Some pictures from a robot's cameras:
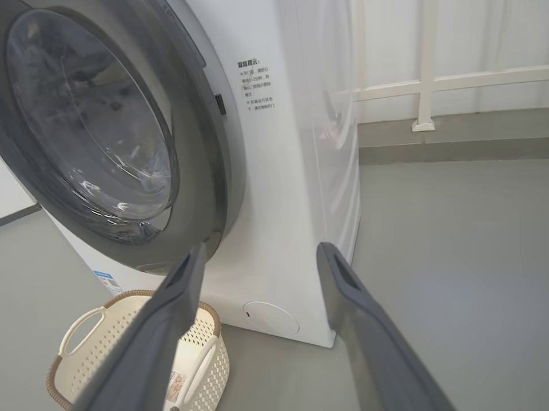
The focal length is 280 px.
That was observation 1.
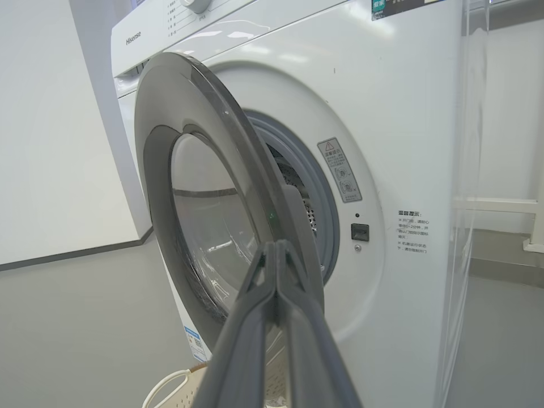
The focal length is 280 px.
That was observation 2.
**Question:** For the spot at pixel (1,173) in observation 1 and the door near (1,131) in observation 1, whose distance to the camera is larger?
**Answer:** The spot at pixel (1,173) in observation 1.

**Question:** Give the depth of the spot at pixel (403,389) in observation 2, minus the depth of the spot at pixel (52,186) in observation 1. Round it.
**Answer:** -0.11 m.

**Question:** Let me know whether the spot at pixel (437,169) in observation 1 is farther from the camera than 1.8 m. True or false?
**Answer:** False.

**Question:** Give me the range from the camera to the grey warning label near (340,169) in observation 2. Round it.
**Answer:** 0.32 m.

